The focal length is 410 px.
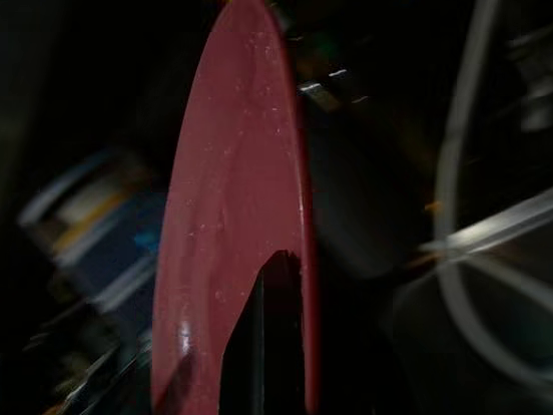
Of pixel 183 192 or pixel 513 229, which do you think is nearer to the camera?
pixel 183 192

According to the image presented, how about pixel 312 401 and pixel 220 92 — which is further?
pixel 220 92

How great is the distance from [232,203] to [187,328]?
74mm

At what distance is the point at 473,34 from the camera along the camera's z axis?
0.32 m

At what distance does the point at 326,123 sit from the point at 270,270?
39.3 cm

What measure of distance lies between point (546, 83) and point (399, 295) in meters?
0.27

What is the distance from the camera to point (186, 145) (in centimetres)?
21.7

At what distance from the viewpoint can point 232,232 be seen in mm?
165

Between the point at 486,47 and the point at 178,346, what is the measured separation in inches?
12.84

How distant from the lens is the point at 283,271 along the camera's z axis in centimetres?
8.8

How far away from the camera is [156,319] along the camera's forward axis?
234mm

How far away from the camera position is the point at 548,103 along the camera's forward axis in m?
0.39

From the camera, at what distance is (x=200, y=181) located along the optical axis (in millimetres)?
206

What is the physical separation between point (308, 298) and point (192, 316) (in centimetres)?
14.1

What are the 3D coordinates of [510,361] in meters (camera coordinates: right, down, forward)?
(0.192, 0.126, 0.339)

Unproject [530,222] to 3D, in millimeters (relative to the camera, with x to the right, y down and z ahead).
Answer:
(251, 14, 407)

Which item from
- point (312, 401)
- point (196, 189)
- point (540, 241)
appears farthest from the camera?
point (540, 241)

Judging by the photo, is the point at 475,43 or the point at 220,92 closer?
the point at 220,92

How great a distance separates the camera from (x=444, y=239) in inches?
14.43

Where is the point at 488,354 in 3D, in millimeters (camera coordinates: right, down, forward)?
(177, 122, 343)

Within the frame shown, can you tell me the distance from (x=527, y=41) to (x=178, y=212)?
0.37 metres

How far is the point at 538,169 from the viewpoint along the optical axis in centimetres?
42.7

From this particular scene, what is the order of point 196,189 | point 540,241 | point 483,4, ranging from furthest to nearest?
point 540,241, point 483,4, point 196,189
